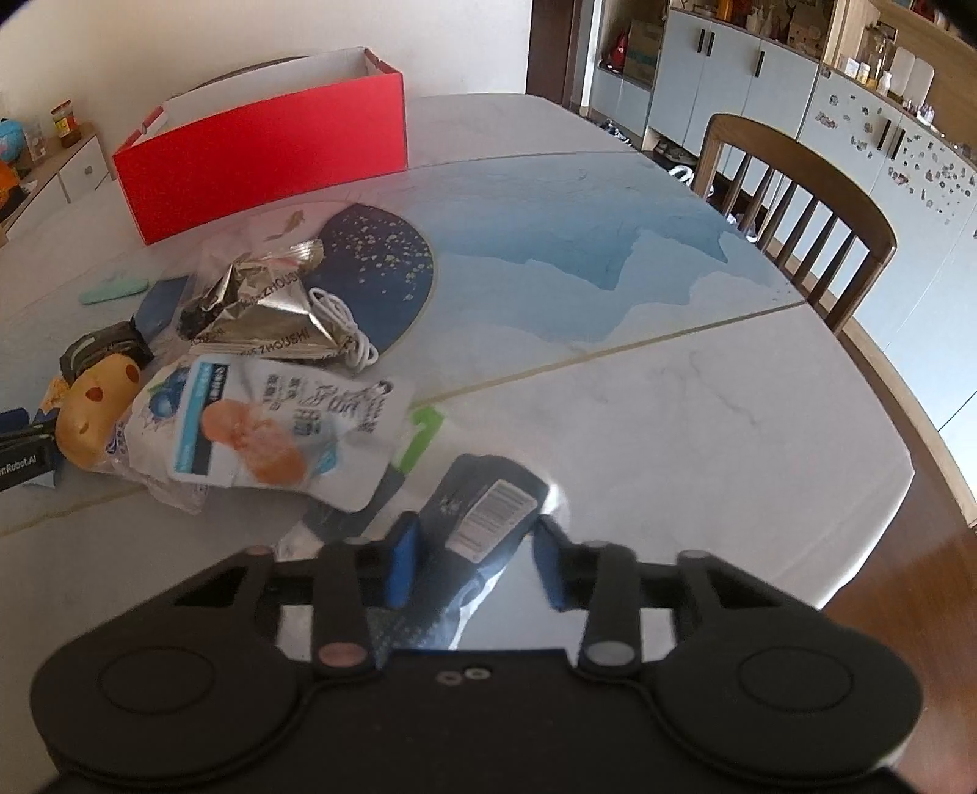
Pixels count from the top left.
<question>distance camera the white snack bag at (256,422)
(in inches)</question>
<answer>7</answer>
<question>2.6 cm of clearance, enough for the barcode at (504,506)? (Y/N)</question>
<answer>Y</answer>
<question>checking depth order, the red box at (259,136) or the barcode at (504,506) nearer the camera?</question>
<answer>barcode</answer>
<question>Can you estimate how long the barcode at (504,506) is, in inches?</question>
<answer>1</answer>
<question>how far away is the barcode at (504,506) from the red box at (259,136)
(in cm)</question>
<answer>38</answer>
